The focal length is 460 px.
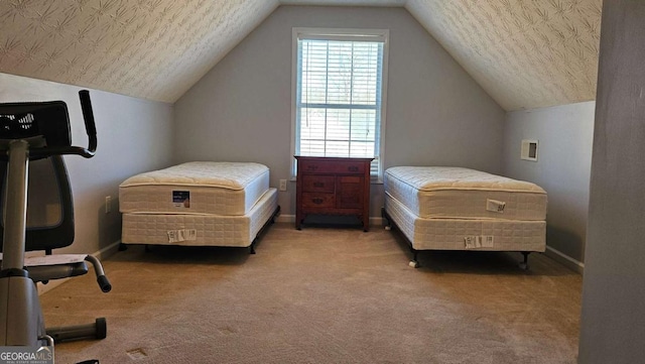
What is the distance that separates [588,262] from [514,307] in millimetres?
1340

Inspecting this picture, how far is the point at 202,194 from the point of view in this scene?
301 centimetres

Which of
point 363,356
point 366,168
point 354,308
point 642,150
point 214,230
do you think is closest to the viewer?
point 642,150

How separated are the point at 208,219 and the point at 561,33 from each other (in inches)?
95.6

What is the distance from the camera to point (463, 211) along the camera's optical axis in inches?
116

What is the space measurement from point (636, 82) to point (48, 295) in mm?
2654

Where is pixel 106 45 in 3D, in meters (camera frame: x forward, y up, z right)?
(2.63, 0.78, -1.24)

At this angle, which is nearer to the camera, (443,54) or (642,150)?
(642,150)

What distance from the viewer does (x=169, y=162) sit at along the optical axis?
4.51m

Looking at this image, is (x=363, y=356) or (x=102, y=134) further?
(x=102, y=134)

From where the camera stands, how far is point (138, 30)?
279 cm

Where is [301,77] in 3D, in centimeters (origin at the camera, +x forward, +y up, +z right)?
(459, 105, -21)

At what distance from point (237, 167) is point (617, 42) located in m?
3.23

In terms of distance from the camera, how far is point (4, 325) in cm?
119

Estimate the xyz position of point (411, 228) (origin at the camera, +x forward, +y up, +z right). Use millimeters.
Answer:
(3066, -312, 600)

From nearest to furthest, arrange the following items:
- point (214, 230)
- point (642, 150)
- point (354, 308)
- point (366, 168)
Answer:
1. point (642, 150)
2. point (354, 308)
3. point (214, 230)
4. point (366, 168)

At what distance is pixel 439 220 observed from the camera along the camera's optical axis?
116 inches

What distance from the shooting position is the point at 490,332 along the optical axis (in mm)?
2062

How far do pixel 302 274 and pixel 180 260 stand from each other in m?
0.89

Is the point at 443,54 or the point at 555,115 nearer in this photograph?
the point at 555,115

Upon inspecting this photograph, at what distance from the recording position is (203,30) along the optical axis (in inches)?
140

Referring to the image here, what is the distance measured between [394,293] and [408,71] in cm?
267

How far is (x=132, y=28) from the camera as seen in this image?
8.89 feet
